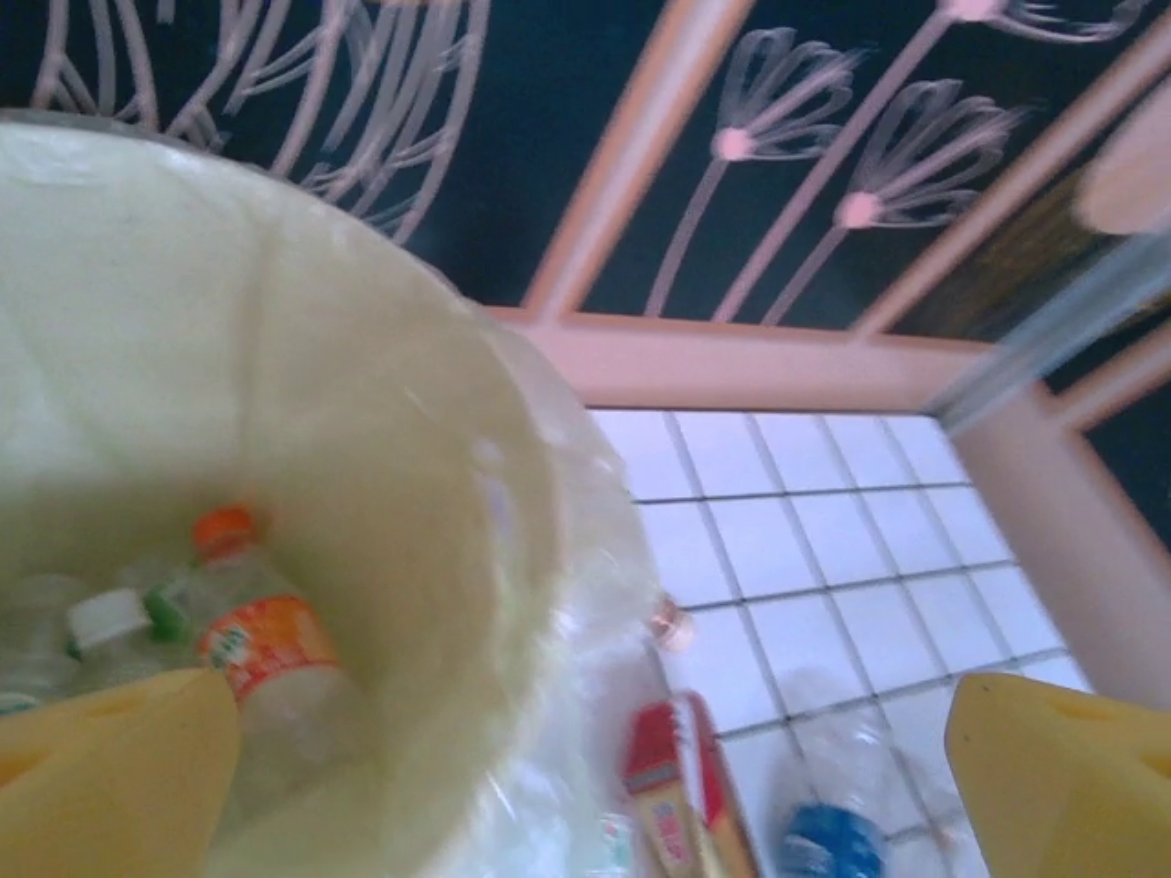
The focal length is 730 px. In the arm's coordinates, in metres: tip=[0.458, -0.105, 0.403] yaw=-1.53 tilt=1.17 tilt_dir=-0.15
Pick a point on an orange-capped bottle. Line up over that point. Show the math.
Orange-capped bottle: at (251, 635)
Where the gripper would land: (421, 832)
Offset right in the image ≈ -0.053 m
Offset up in the image ≈ 0.108 m
Image right, in the arm's axes = (cos(yaw), sin(yaw)) = (cos(-1.53), sin(-1.53)) = (0.041, -0.999)
Image up, in the arm's axes = (-sin(yaw), cos(yaw)) = (0.999, 0.041)
Move = offset right × image right + offset up × image up = -0.053 × (0.041, -0.999) + 0.108 × (0.999, 0.041) = (0.106, 0.057) m
Target = tip + move = (0.458, -0.105) + (0.106, 0.057) = (0.564, -0.048) m
Length of the move = √(0.106² + 0.057²) = 0.120 m
Lined up before moving (within 0.02 m)? 0.120 ≥ 0.02, so no
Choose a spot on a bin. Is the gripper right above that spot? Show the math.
Bin: at (348, 385)
Where the gripper would land: (421, 832)
Offset right in the image ≈ -0.040 m
Offset up in the image ≈ 0.172 m
Image right, in the arm's axes = (cos(yaw), sin(yaw)) = (cos(-1.53), sin(-1.53)) = (0.041, -0.999)
Image up, in the arm's axes = (-sin(yaw), cos(yaw)) = (0.999, 0.041)
Move = offset right × image right + offset up × image up = -0.040 × (0.041, -0.999) + 0.172 × (0.999, 0.041) = (0.170, 0.047) m
Target = tip + move = (0.458, -0.105) + (0.170, 0.047) = (0.628, -0.058) m
Length of the move = √(0.170² + 0.047²) = 0.176 m
Lined up (within 0.02 m)? 0.176 ≥ 0.02, so no
